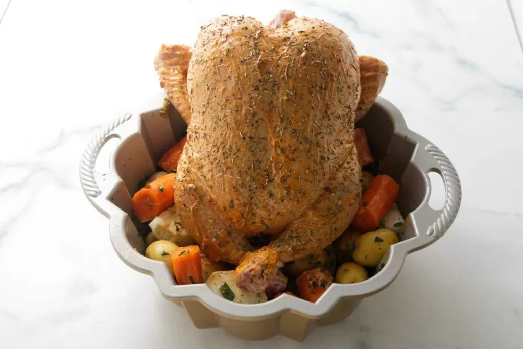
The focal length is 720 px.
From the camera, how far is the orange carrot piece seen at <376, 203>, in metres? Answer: It's 0.618 m away.
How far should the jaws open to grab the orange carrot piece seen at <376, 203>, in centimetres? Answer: About 2.5 cm, judging by the image.
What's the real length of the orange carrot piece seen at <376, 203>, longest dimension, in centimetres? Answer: Probably 5.3 cm.
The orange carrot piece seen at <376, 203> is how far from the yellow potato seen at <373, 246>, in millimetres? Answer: ~44 mm
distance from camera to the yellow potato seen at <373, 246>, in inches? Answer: Approximately 23.3 in.
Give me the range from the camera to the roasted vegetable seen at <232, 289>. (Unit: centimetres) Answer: About 55.5 cm from the camera.
